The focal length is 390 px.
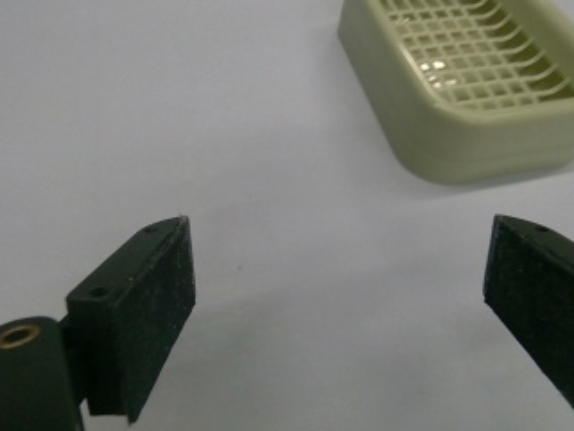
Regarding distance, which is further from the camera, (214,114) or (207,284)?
(214,114)

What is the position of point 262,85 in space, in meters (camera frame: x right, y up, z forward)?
(-0.011, 0.062, 0.187)

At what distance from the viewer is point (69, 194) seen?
15.3 cm

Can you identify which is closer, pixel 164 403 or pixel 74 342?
pixel 74 342

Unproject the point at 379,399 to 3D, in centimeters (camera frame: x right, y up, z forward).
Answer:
(2.8, -5.5, 11.4)

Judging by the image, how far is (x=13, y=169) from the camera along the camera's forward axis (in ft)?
0.523

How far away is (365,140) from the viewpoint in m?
0.168

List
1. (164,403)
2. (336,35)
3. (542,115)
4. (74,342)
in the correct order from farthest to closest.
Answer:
1. (336,35)
2. (542,115)
3. (164,403)
4. (74,342)

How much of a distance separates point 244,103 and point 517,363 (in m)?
0.148

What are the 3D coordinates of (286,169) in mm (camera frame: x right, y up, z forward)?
(0, 19, 160)

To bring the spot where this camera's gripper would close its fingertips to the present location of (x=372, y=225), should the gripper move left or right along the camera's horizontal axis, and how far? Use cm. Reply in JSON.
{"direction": "right", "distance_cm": 1.9}

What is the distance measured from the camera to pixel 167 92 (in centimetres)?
18.4

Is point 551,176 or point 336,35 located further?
point 336,35

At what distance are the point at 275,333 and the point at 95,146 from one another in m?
0.110

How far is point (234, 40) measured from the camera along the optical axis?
205 mm

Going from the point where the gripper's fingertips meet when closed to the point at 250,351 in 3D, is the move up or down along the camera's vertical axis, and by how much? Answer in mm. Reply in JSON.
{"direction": "down", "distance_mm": 35}

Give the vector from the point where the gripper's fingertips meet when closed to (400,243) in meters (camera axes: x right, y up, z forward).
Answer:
(0.029, -0.003, 0.029)

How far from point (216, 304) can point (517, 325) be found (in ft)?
0.288

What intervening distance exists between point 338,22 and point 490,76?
0.295ft

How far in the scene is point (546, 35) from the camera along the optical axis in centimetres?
16.9

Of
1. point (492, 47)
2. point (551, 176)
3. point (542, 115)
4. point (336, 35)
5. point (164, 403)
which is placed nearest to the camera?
point (164, 403)

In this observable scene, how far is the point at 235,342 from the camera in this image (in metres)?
0.123

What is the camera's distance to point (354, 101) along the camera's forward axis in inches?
7.14

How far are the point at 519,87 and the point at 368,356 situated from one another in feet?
0.438

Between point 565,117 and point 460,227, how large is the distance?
0.056 meters

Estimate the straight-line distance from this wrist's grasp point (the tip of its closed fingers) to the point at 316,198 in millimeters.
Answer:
42

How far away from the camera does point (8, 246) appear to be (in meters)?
0.141
